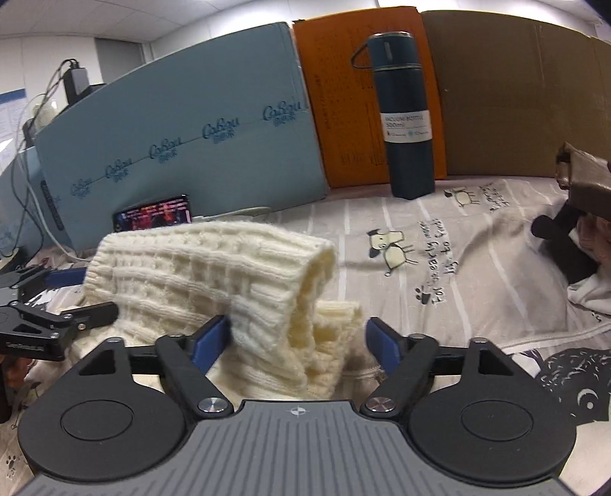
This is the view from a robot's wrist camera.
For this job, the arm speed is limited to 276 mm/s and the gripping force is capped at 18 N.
[request] Give me the range from the camera to the spot at pixel x=369, y=21.
[reply] 300 millimeters
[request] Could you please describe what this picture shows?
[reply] The picture shows a black and grey gripper in front of a cream ribbed knit item on a patterned cloth, with a dark bottle, a lit phone screen and several boxes in the background, and other grippers or hands at the sides.
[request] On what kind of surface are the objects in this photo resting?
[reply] The objects are resting on a pale, rumpled cloth printed with cartoon animals and lettering.
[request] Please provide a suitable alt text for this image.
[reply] A robotic gripper faces a folded cream knitted item on a printed cloth, with a dark vacuum bottle and cardboard boxes behind it.
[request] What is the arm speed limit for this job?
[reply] 276 mm/s
[request] Relative to the camera, is the printed bedsheet at x=439, y=237 nearer than the spot at pixel x=134, y=321? Yes or no?
[reply] no
[request] As seen in the photo, which lies farther from the camera: the spot at pixel x=519, y=117 or the spot at pixel x=440, y=292?
[reply] the spot at pixel x=519, y=117
